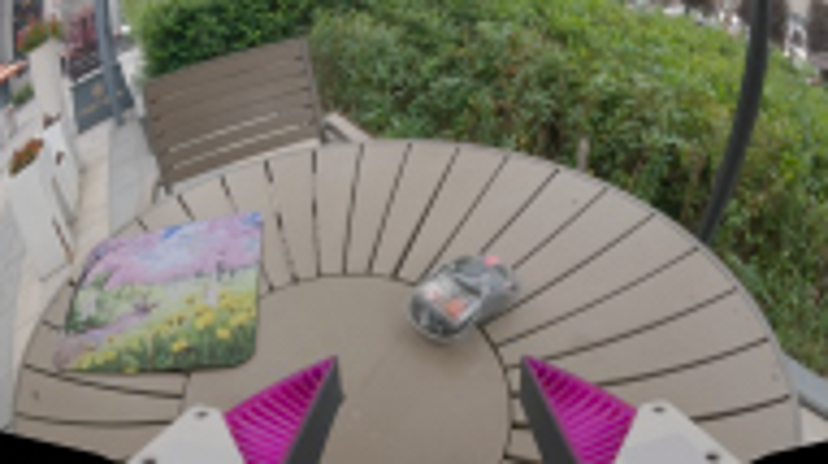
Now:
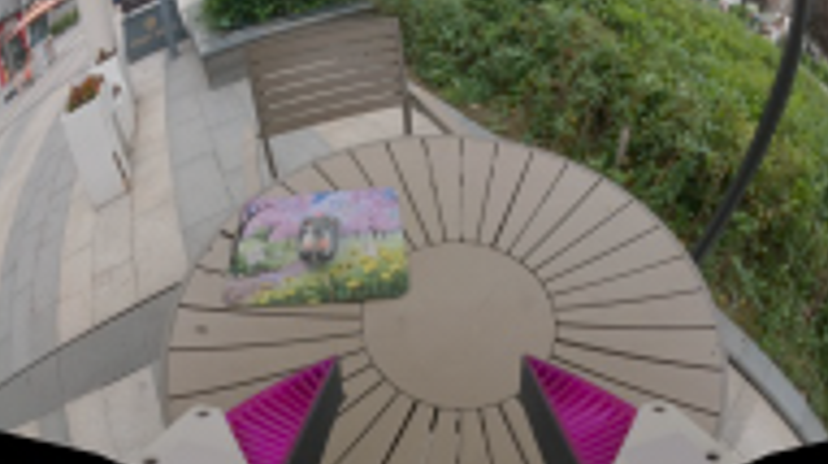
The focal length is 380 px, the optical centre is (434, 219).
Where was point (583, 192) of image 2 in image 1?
[535, 187]
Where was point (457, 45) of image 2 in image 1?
[393, 83]
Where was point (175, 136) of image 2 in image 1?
[114, 204]
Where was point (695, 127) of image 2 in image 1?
[661, 120]
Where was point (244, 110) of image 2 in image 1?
hidden
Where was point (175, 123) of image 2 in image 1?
[115, 191]
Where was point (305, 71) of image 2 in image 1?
[206, 106]
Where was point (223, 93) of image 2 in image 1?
hidden
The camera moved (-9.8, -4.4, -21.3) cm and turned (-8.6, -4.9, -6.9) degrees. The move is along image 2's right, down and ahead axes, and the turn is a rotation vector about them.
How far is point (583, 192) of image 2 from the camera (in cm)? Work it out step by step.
In image 1: (535, 187)
Lens distortion: too large to triangulate
Estimated depth: about 66.4 cm
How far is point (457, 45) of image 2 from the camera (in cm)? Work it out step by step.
In image 1: (393, 83)
Lens distortion: too large to triangulate
Estimated depth: about 241.0 cm
